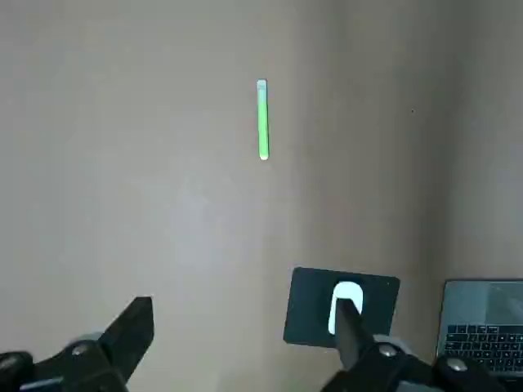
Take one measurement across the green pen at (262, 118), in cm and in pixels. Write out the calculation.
Physical size ≈ 13.6 cm
Edge pixels: (261, 79), (264, 159)
Size in the image = √((264 - 261)² + (159 - 79)²) = 80 px
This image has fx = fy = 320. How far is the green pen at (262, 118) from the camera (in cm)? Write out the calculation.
Depth = focal length · physical size / size in the image = 320 · 13.6 / 80 = 54.4 cm
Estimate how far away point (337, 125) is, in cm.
55.1
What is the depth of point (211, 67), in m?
0.534
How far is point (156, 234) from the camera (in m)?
0.588
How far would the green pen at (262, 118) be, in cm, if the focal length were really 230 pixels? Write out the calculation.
Depth = focal length · physical size / size in the image = 230 · 13.6 / 80 = 39.1 cm
